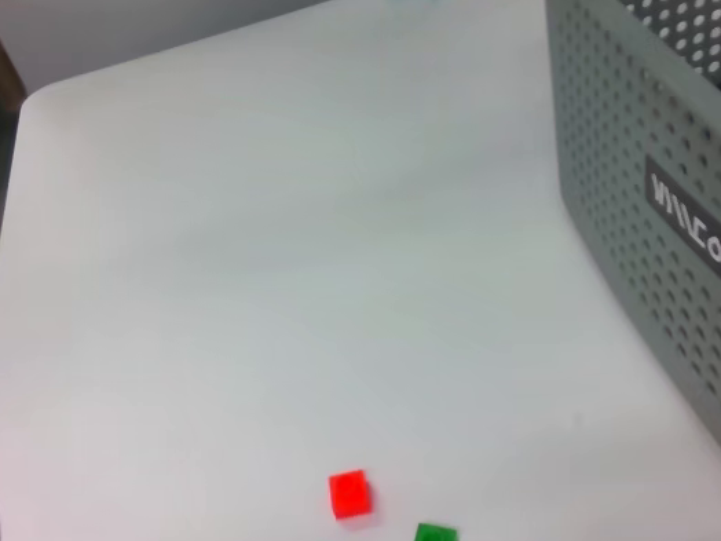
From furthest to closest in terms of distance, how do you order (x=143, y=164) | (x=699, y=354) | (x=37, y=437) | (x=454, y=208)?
(x=143, y=164), (x=454, y=208), (x=37, y=437), (x=699, y=354)

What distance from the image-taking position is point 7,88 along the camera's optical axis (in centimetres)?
216.1

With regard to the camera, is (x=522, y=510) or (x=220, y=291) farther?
(x=220, y=291)

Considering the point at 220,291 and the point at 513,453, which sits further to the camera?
the point at 220,291

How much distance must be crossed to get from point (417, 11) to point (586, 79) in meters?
0.335

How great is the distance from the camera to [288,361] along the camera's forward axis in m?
0.417

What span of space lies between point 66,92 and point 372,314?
387mm

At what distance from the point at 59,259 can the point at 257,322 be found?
15.7 cm

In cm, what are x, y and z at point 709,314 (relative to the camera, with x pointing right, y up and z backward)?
(12.1, -1.5, -29.5)

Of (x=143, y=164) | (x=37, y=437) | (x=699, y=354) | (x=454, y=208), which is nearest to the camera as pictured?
(x=699, y=354)

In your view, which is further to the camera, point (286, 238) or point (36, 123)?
point (36, 123)

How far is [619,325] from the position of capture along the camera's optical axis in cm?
38.9

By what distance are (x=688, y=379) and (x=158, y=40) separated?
604mm

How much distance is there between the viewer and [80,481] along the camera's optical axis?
0.391 m

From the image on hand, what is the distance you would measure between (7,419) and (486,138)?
12.38 inches

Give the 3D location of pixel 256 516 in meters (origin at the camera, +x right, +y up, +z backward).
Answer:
(-0.044, -0.105, -0.358)

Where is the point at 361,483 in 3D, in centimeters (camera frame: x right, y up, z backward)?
(0.0, -8.9, -35.1)

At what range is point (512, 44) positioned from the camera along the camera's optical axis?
0.584 m

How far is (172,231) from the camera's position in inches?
20.24

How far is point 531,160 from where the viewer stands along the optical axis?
1.602 ft

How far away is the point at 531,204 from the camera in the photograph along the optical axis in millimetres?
461

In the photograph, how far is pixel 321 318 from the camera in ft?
1.423

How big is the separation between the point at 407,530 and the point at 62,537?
15.4 centimetres
